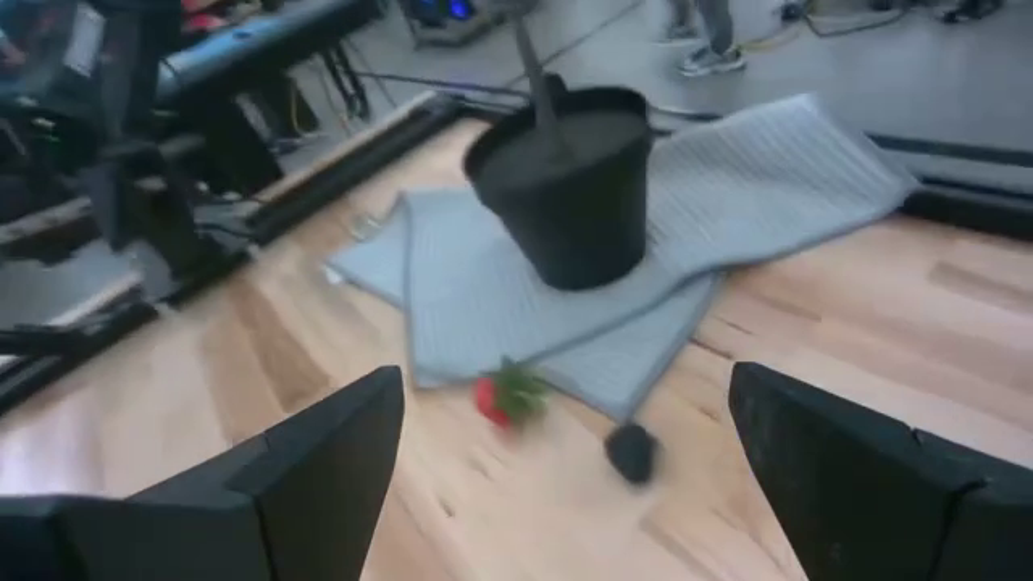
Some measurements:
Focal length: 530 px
Prompt: How far is the berry from where the picture was taken?
Response: 24.0 cm.

Prompt: what depth is the strawberry at
Response: 28.0 cm.

Prompt: I'm curious how wide the berry is.
Response: 2.6 cm.

